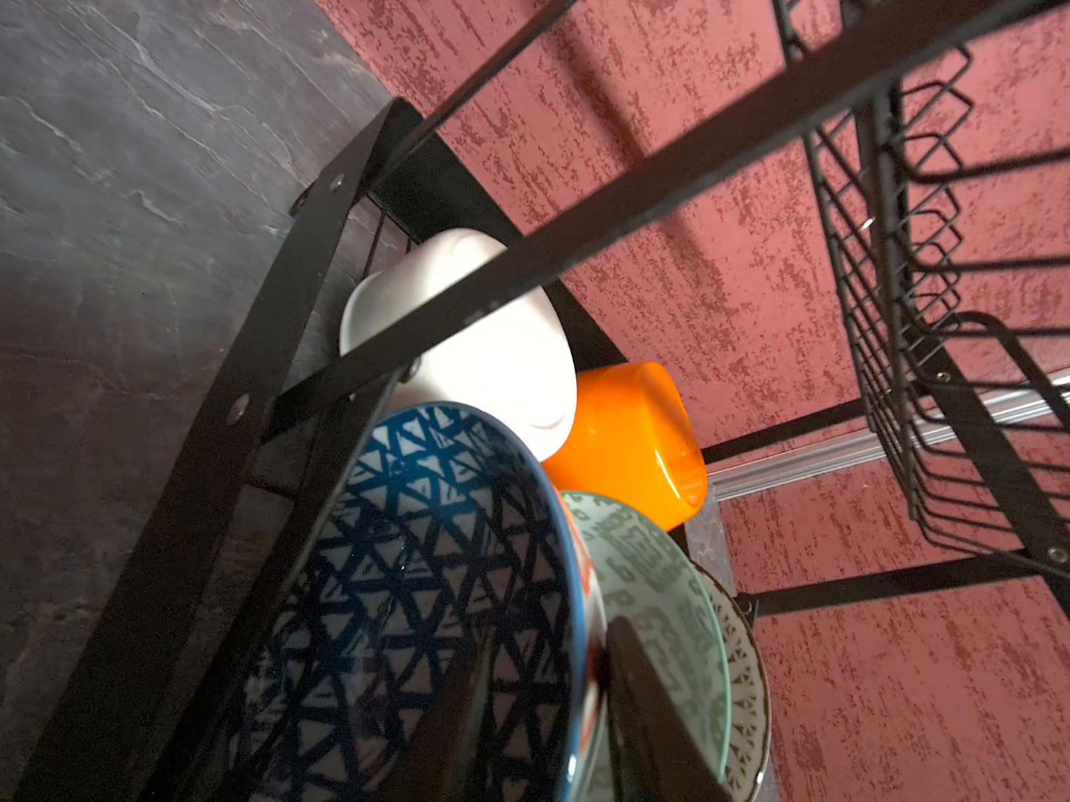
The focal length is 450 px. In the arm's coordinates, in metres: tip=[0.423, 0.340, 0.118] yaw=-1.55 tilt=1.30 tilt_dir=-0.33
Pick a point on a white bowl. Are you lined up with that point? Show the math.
White bowl: at (499, 369)
Spot straight below the gripper: (402, 670)
Offset right in the image ~ 0.013 m
Offset up in the image ~ 0.095 m
Image right, in the arm's axes = (cos(yaw), sin(yaw)) = (cos(-1.55), sin(-1.55)) = (0.021, -1.000)
Image up, in the arm's axes = (-sin(yaw), cos(yaw)) = (1.000, 0.021)
Move = offset right * image right + offset up * image up = 0.013 * (0.021, -1.000) + 0.095 * (1.000, 0.021) = (0.095, -0.011) m
New position = tip + move = (0.423, 0.340) + (0.095, -0.011) = (0.518, 0.329) m
Distance to move = sqrt(0.095**2 + (-0.011)**2) = 0.096 m
Lined up (within 0.02 m)? 0.096 >= 0.02, so no
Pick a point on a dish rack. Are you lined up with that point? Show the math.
Dish rack: at (1020, 480)
Spot straight below the gripper: (402, 670)
Offset right in the image ~ 0.222 m
Offset up in the image ~ 0.082 m
Image right, in the arm's axes = (cos(yaw), sin(yaw)) = (cos(-1.55), sin(-1.55)) = (0.021, -1.000)
Image up, in the arm's axes = (-sin(yaw), cos(yaw)) = (1.000, 0.021)
Move = offset right * image right + offset up * image up = 0.222 * (0.021, -1.000) + 0.082 * (1.000, 0.021) = (0.087, -0.220) m
New position = tip + move = (0.423, 0.340) + (0.087, -0.220) = (0.510, 0.120) m
Distance to move = sqrt(0.087**2 + (-0.220)**2) = 0.237 m
Lined up (within 0.02 m)? 0.237 >= 0.02, so no
